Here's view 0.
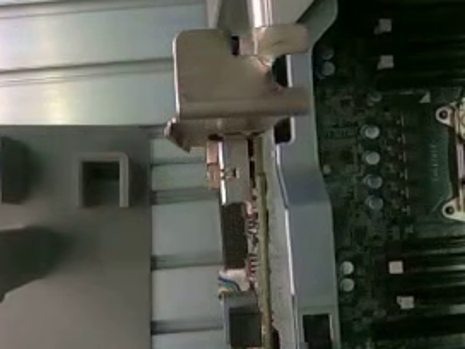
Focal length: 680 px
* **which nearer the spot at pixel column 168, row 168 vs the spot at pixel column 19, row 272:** the spot at pixel column 19, row 272
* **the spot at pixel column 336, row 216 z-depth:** 39.6 cm
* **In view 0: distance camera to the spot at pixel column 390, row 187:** 39.8 cm
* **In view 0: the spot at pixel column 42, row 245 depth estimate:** 39.5 cm
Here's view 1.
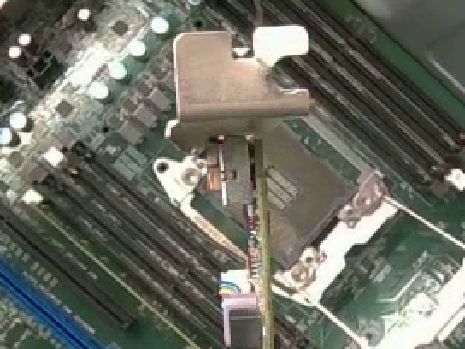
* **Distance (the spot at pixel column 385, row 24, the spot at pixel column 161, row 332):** 18.2 cm
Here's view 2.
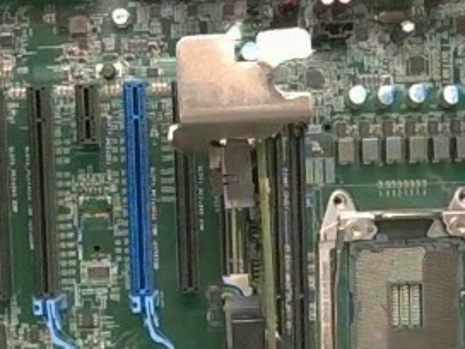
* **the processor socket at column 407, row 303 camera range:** 29.8 cm
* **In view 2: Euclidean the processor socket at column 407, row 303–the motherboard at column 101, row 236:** 13.8 cm
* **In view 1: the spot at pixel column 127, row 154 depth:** 32.1 cm
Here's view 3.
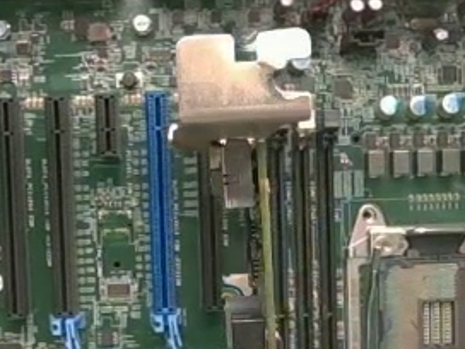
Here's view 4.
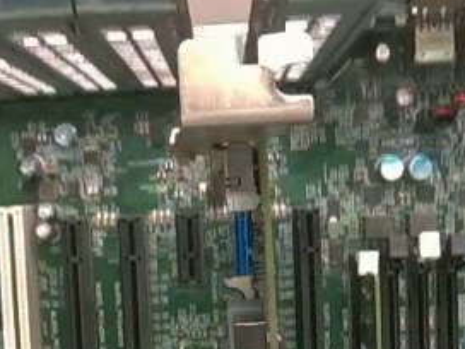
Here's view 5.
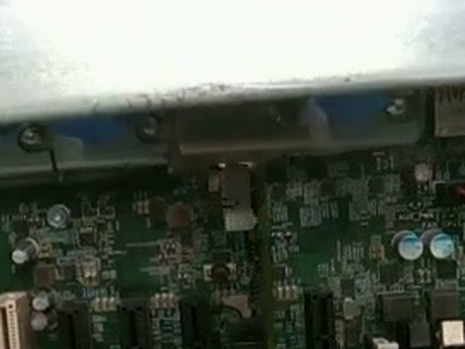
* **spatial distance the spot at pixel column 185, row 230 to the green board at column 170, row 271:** 1.5 cm
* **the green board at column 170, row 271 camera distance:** 22.3 cm
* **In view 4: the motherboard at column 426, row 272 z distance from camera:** 23.4 cm
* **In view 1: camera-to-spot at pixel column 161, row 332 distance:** 31.8 cm
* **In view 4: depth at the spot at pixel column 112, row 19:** 14.0 cm
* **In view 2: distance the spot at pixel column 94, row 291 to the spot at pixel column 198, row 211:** 5.8 cm
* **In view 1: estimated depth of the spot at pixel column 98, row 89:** 31.8 cm
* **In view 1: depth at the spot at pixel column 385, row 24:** 33.0 cm
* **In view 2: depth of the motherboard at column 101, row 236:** 29.1 cm
